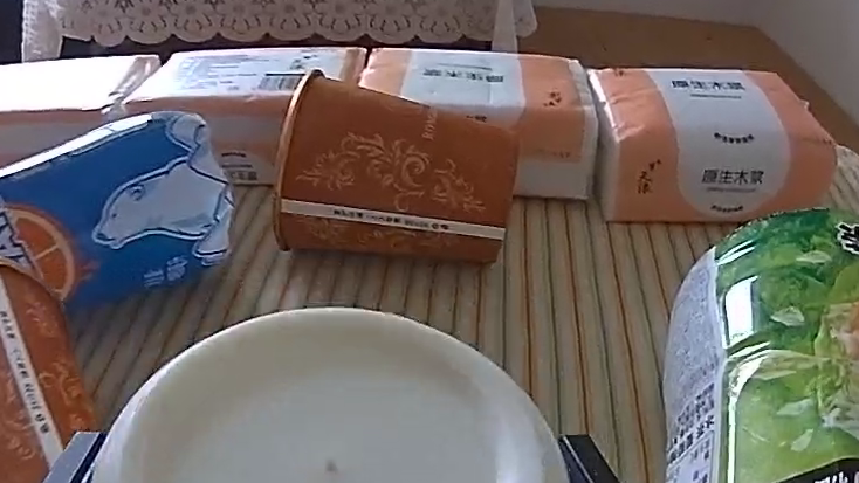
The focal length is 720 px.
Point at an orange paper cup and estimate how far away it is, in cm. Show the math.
Position in the image: (380, 173)
Opposite edges: (279, 156), (513, 193)
Apparent size = sqrt((513 - 279)^2 + (193 - 156)^2) = 237 px
Real size: about 8.6 cm
Distance = focal length * real size / apparent size = 720 * 8.6 / 237 = 26.1 cm
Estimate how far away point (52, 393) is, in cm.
17.1
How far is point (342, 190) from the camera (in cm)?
26.2
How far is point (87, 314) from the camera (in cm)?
27.8
